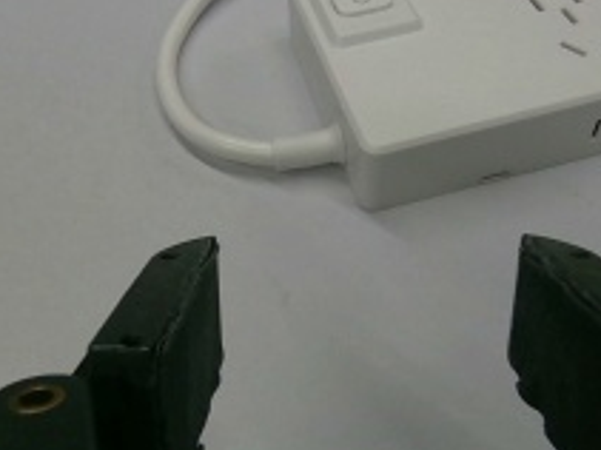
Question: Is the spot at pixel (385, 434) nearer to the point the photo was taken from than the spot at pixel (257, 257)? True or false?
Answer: true

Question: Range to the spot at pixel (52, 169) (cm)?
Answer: approx. 19.9 cm

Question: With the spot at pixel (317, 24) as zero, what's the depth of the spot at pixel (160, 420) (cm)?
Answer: approx. -12.5 cm

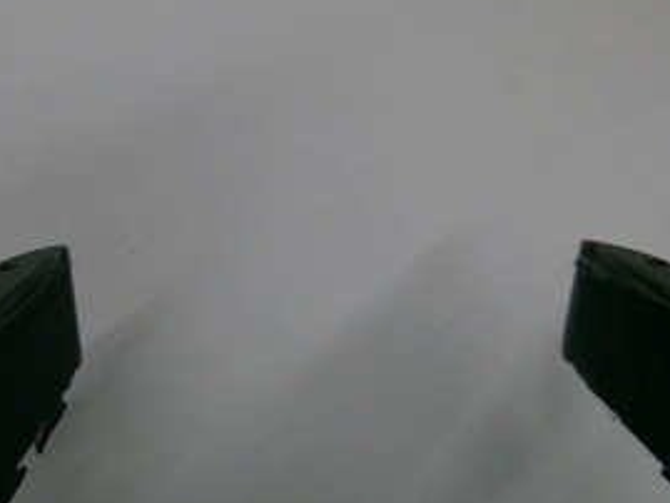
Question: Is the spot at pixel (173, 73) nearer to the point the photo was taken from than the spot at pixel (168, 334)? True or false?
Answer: false

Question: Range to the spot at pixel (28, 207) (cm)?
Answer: approx. 12.5 cm

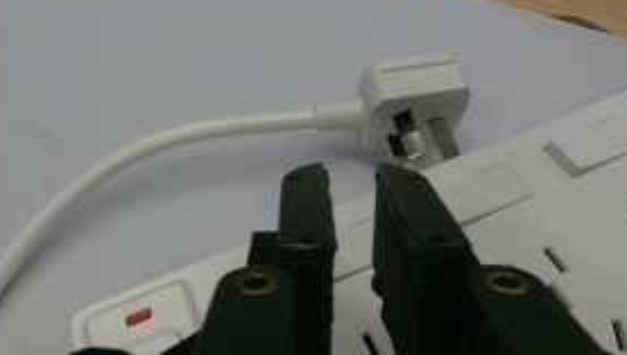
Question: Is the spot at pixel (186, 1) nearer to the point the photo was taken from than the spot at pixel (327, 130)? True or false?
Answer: false

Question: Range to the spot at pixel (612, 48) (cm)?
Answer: approx. 22.6 cm

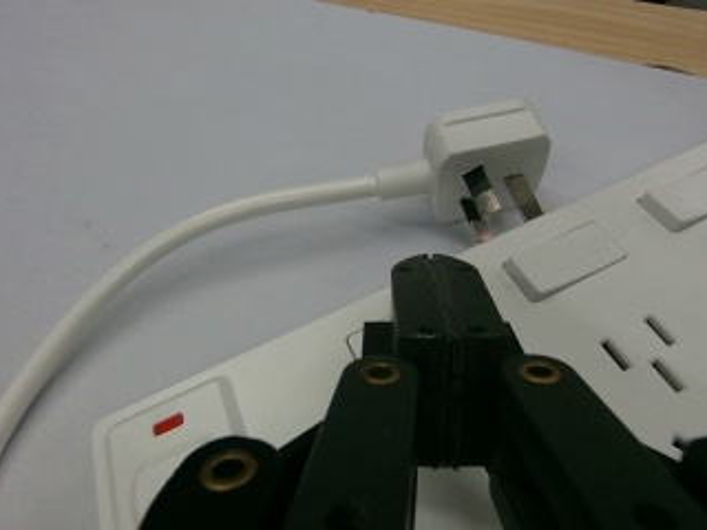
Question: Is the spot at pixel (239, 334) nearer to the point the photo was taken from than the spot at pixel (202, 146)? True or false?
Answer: true

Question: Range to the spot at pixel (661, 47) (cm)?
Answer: approx. 24.3 cm

